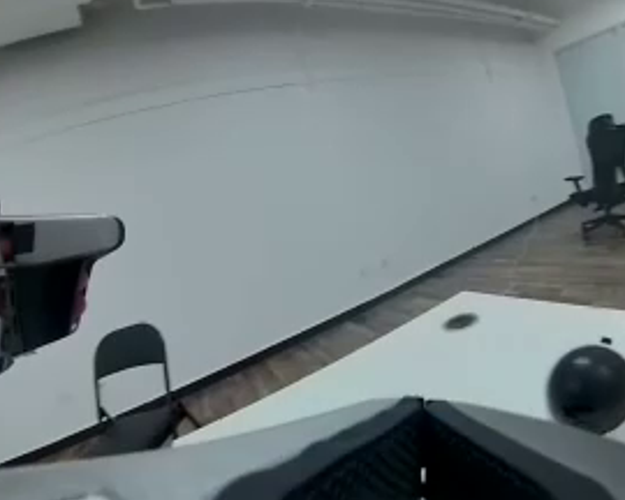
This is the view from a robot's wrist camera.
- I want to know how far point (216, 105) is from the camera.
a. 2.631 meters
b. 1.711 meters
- a
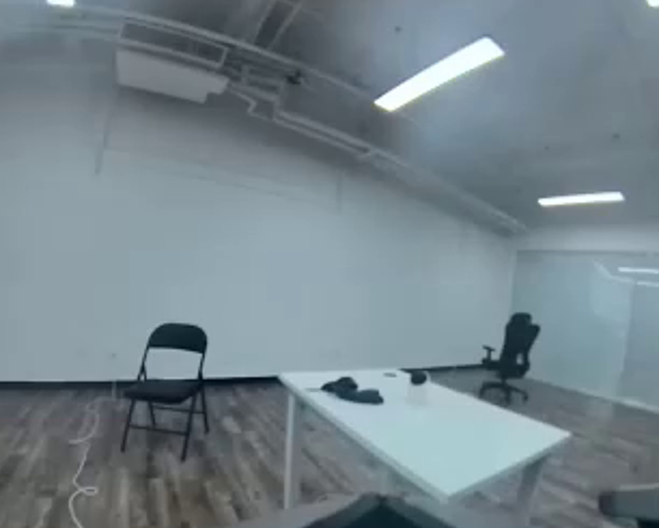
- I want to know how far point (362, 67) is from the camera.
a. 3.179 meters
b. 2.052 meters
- a
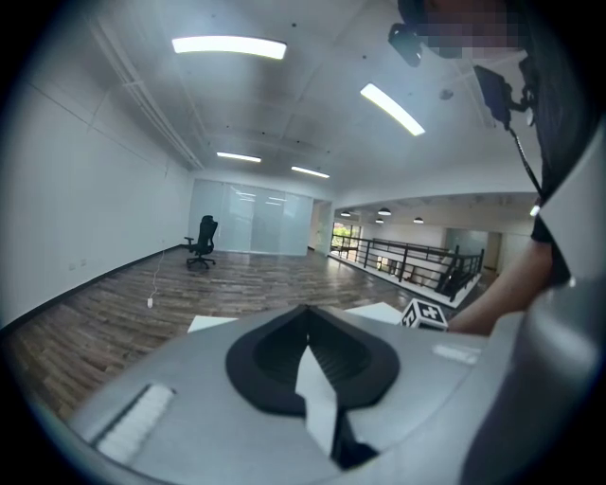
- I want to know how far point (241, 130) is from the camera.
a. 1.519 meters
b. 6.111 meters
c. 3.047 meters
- c
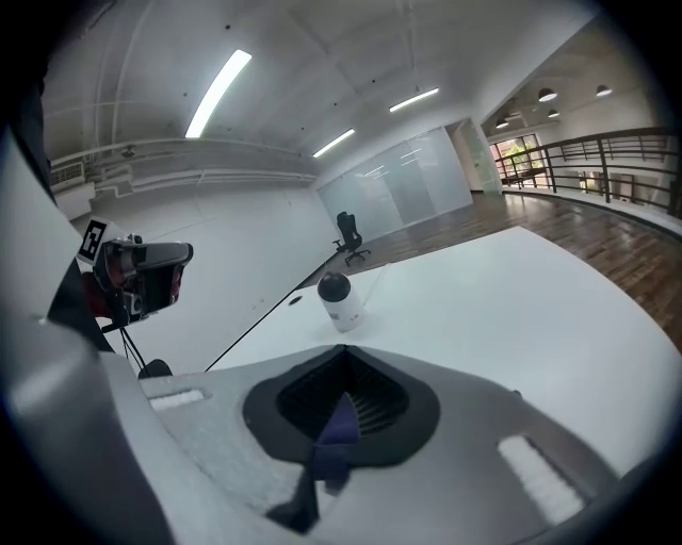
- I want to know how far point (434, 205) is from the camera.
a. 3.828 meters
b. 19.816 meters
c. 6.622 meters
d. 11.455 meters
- a
